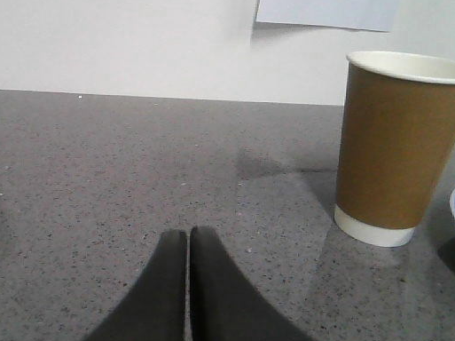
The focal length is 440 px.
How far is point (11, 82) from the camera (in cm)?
63.6
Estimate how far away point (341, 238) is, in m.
0.318
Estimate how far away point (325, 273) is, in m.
0.281
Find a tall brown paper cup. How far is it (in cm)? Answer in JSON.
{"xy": [401, 143], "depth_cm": 29.0}
